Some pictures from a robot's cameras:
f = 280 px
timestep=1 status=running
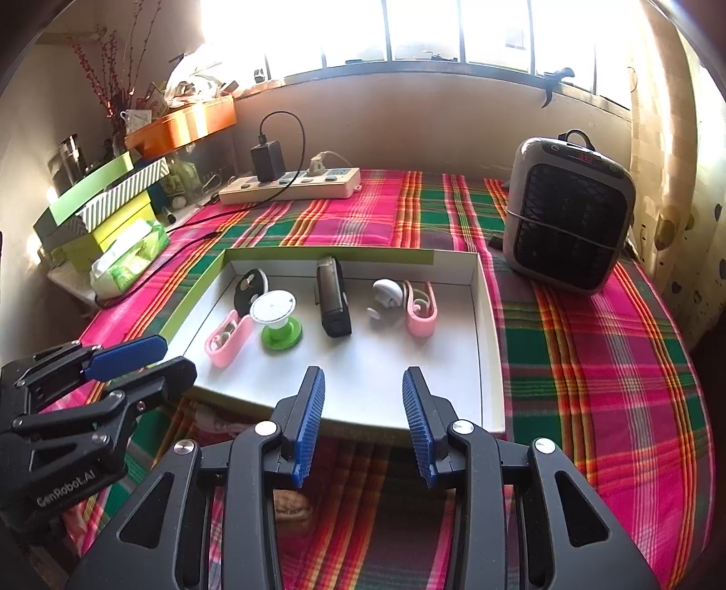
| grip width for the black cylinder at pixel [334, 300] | 22 mm. |
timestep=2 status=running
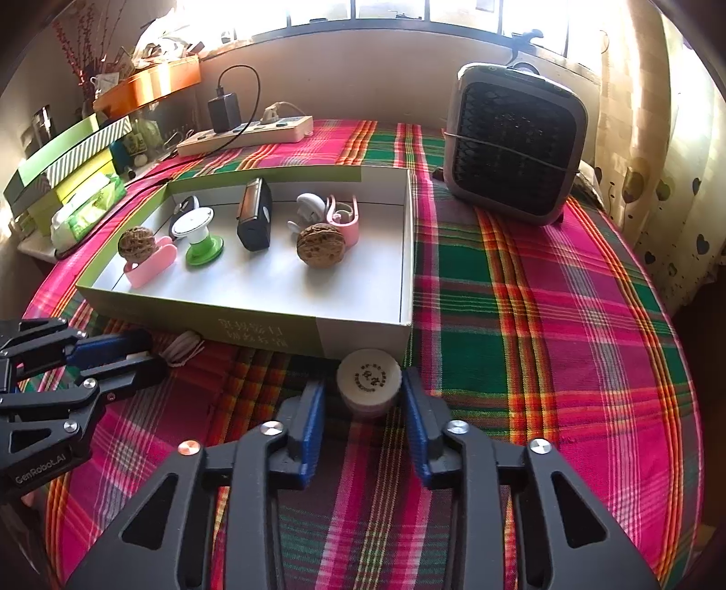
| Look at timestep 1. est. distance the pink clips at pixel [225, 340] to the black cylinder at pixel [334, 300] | 95 mm. |
